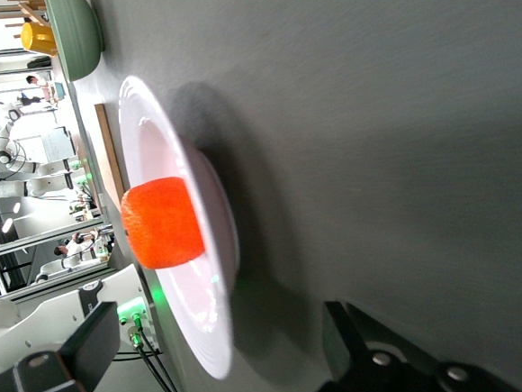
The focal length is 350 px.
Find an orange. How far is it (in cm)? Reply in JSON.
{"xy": [158, 216], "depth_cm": 23.2}
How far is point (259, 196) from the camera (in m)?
0.19
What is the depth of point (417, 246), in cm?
10.5
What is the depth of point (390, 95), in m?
0.10
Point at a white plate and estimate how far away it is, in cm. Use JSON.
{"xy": [196, 287], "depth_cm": 28.5}
